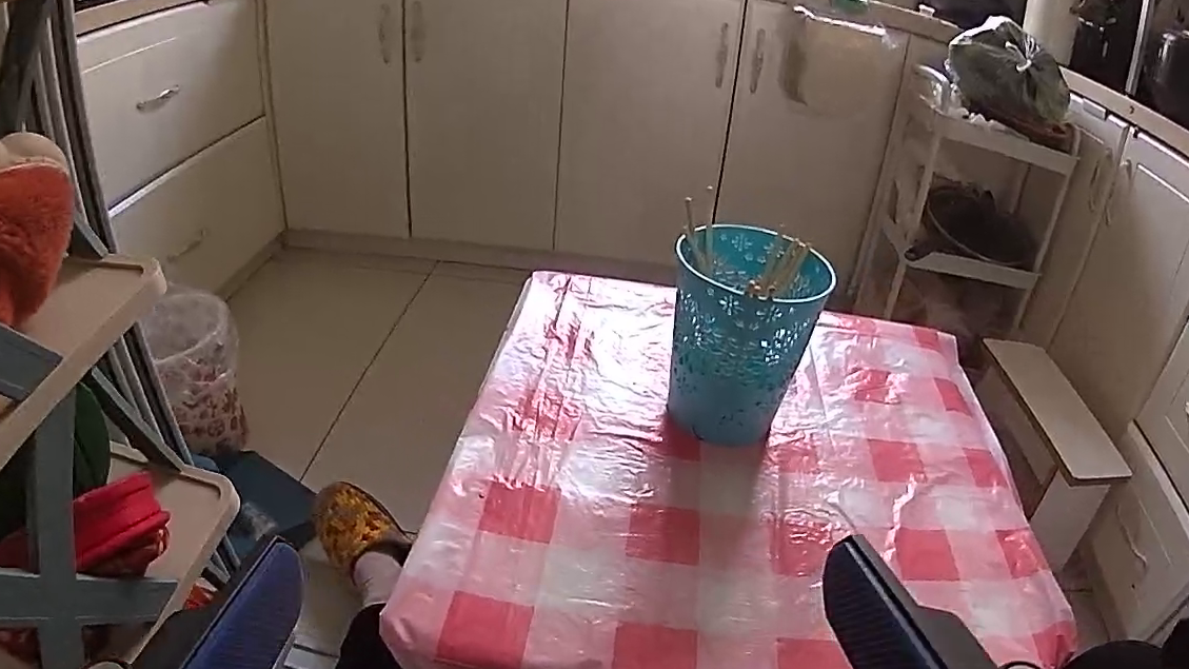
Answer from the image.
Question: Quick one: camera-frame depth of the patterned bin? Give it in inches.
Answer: 36.7

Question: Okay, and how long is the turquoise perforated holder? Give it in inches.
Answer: 7.7

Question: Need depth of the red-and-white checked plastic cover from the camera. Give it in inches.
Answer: 17.6

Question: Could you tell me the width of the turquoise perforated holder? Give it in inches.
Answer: 4.5

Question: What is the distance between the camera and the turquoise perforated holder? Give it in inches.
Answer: 19.1

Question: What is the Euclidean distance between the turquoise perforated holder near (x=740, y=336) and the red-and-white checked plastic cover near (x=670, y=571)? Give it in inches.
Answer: 7.2

